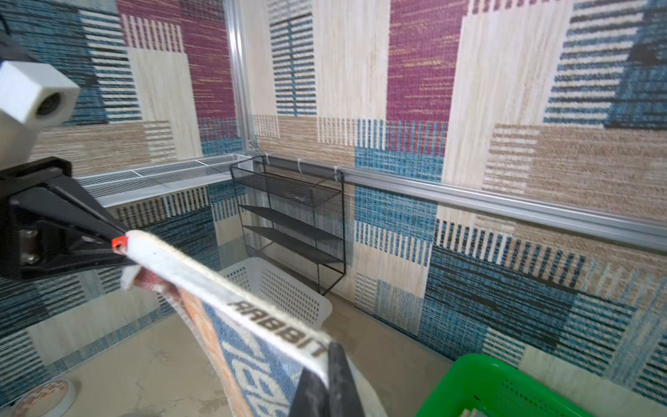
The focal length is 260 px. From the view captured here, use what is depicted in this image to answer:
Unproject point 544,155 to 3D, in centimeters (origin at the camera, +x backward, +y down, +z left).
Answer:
(-44.0, -7.9, -34.2)

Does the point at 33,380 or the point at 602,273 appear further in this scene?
the point at 33,380

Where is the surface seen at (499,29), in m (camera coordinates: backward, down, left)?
(-0.424, -0.261, -0.259)

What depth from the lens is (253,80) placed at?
0.809 metres

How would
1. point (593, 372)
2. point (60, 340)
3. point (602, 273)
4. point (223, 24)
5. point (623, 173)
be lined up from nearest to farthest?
point (623, 173), point (602, 273), point (593, 372), point (60, 340), point (223, 24)

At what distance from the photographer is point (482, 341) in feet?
1.961

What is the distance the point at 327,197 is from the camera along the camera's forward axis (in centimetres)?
63.7

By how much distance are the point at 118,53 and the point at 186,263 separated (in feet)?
2.329

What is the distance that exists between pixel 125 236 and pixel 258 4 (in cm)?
74.5

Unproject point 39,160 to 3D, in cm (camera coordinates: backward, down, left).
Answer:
(-20.6, -3.6, 23.9)

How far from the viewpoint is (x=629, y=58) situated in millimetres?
357

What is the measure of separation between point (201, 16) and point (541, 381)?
114.7 cm

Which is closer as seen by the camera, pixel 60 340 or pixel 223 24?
pixel 60 340

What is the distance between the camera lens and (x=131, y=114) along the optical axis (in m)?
0.637

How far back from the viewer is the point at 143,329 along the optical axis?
759 mm

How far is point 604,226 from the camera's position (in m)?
0.401

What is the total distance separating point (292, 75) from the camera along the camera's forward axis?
70.5cm

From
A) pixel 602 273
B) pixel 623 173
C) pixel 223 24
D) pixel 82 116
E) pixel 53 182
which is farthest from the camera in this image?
pixel 223 24

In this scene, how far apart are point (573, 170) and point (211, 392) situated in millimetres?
773

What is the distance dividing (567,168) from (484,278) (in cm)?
24.4

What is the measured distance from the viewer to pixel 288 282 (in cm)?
72.9

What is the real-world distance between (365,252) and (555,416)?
46.0 centimetres

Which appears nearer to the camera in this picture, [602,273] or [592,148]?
[592,148]
